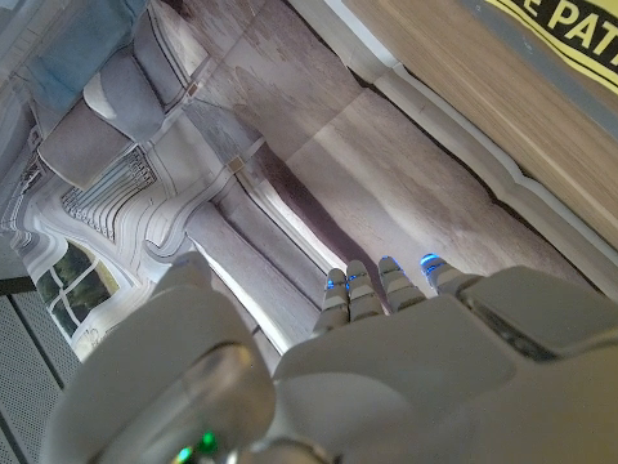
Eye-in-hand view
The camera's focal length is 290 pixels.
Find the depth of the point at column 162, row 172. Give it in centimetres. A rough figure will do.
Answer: 51 centimeters
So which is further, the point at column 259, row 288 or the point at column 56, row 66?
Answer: The point at column 56, row 66
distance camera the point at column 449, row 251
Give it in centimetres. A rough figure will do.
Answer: 34 centimeters
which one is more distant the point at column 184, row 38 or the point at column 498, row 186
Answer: The point at column 184, row 38
